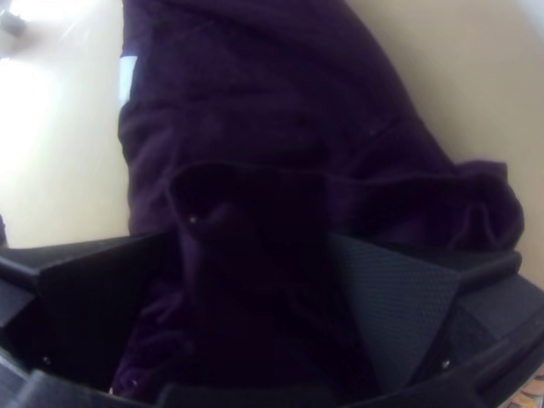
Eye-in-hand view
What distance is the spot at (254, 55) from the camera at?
About 0.112 metres.

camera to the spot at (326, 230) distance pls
Estimated at 0.106 metres.

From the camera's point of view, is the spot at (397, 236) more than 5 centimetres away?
Yes.

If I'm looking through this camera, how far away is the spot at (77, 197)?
Around 0.184 metres.

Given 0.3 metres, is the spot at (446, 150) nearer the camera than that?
Yes.

